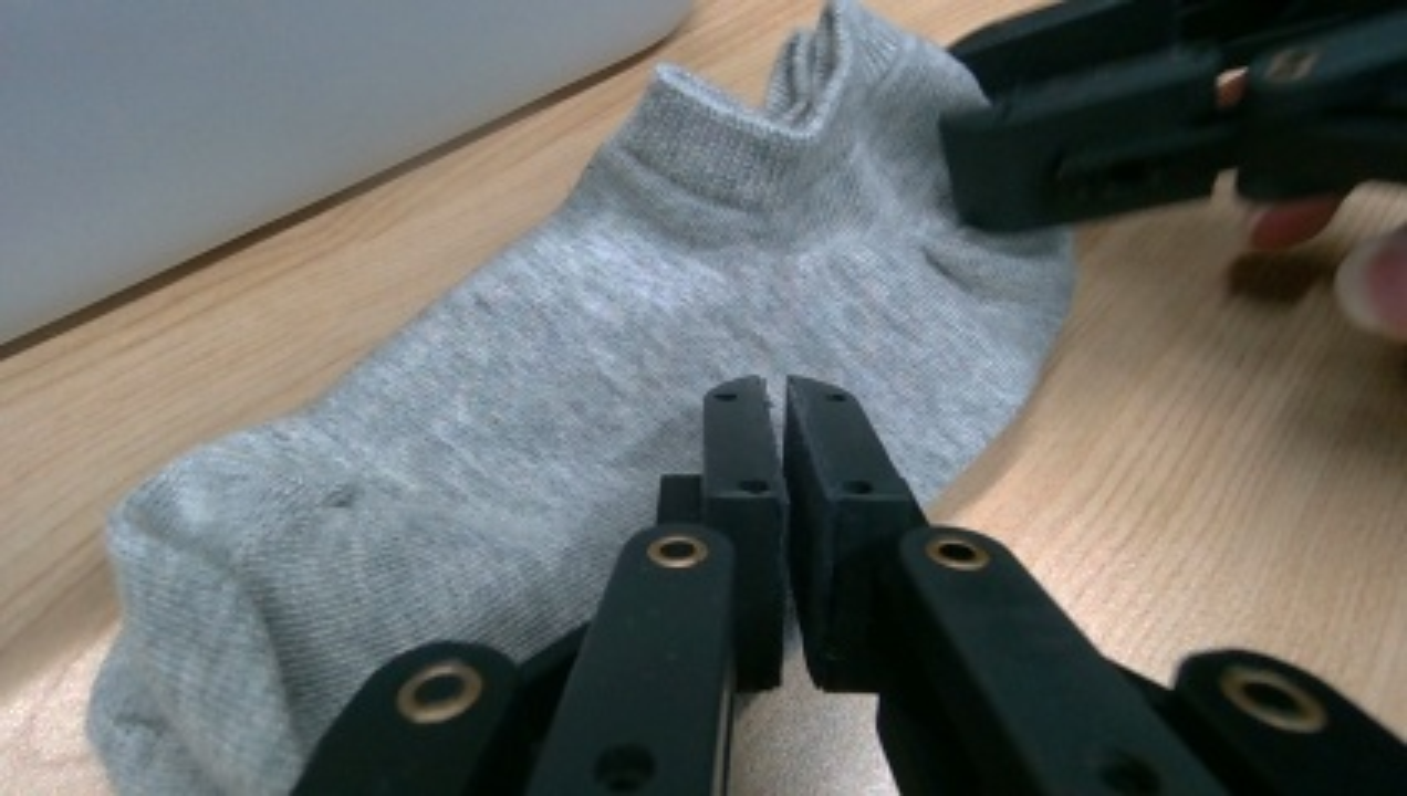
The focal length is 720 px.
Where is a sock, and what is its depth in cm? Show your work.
Location: (549, 363)
Opposite edges: (120, 587), (954, 215)
Size in the image = √((954 − 120)² + (587 − 215)²) = 913 px
Physical size ≈ 12.7 cm
Depth = focal length × physical size ÷ size in the image = 720 × 12.7 ÷ 913 = 10.0 cm
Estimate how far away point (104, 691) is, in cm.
8.3
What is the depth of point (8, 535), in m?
0.095
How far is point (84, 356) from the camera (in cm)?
10.8
